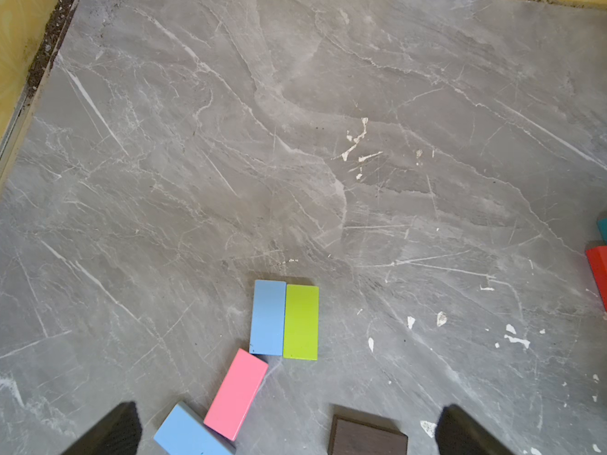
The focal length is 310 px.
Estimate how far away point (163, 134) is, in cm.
33.8
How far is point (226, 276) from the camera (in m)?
0.295
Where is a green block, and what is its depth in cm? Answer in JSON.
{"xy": [302, 297], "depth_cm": 27.7}
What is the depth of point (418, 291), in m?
0.299
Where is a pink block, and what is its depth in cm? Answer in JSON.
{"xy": [241, 382], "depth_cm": 25.4}
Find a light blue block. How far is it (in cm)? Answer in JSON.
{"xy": [196, 447], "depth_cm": 24.0}
